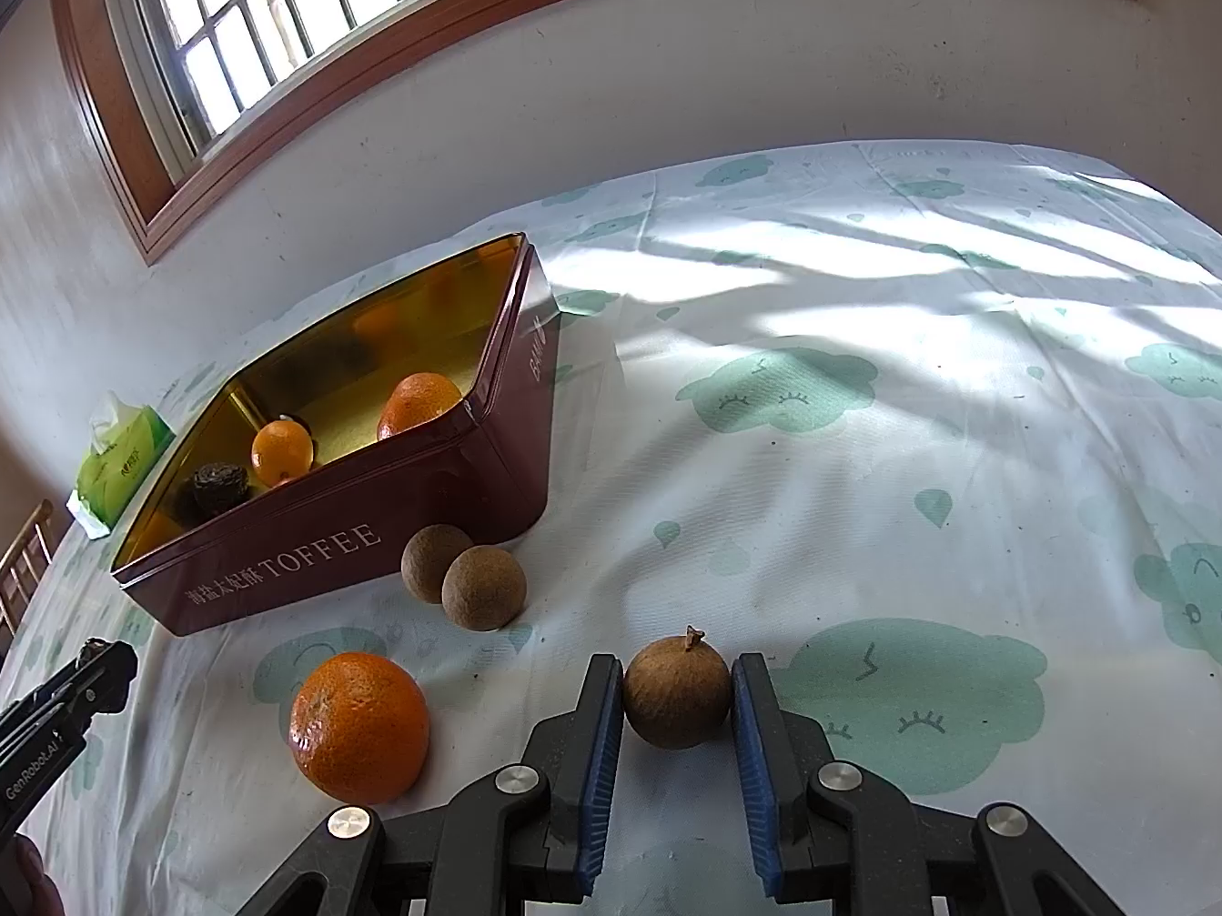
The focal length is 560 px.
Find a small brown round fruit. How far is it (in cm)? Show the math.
Pixel: (676, 681)
Endpoints: (655, 641), (698, 742)
Span in the image = √((698 - 655)² + (742 - 641)²) = 110 px
Physical span ≈ 2.4 cm
Depth = focal length × physical span / span in the image = 560 × 2.4 / 110 = 12.2 cm
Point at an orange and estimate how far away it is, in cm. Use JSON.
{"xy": [358, 718], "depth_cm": 11.4}
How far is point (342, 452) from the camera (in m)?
0.26
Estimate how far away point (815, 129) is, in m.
0.48
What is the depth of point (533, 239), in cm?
39.8
